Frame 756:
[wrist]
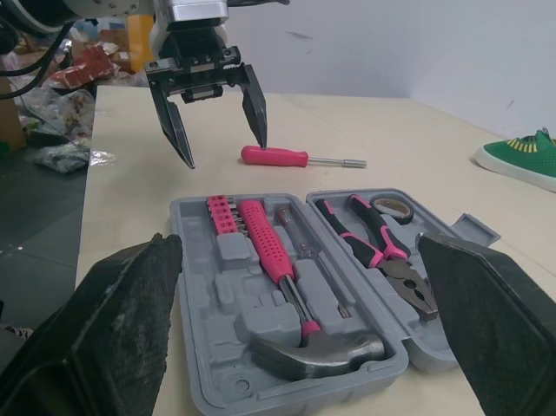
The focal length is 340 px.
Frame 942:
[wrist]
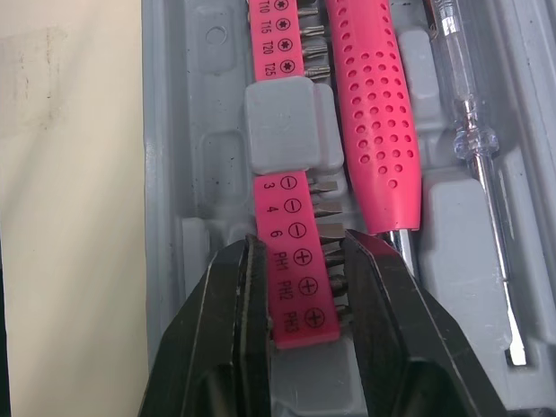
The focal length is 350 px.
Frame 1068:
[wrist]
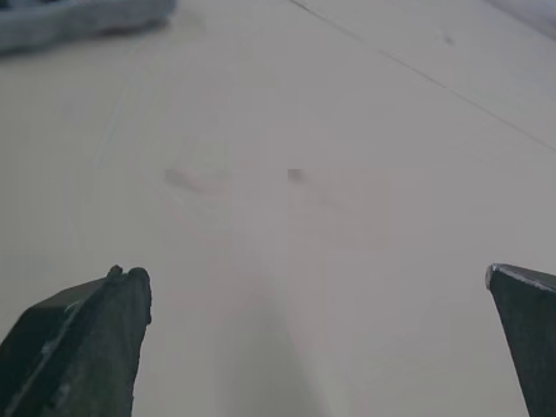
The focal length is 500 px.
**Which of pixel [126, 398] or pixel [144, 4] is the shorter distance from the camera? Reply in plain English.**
Pixel [126, 398] sits closer.

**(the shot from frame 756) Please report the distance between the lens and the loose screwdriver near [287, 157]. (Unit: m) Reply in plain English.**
The depth is 0.436 m.

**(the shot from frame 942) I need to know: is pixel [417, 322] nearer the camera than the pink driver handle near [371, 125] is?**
yes

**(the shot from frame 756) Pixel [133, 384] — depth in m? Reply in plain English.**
Roughly 0.063 m.

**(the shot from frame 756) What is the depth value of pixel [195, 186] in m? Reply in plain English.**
0.361 m, roughly.

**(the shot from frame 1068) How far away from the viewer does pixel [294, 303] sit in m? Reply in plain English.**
Close to 0.166 m.

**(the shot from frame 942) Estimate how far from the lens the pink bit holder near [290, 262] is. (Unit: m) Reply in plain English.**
0.094 m or so.

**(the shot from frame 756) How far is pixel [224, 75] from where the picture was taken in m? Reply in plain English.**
Looks like 0.289 m.

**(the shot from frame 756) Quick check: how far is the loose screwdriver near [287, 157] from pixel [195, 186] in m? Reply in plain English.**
~0.131 m

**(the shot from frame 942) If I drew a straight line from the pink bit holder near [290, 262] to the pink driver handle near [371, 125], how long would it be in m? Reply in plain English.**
Best guess: 0.046 m.

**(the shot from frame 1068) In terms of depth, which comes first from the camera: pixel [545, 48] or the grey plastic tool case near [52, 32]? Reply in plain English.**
Looks like the grey plastic tool case near [52, 32].

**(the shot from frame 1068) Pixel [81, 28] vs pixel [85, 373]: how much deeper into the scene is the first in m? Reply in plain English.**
Around 0.183 m deeper.

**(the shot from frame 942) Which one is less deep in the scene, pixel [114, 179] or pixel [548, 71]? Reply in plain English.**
That would be pixel [548, 71].

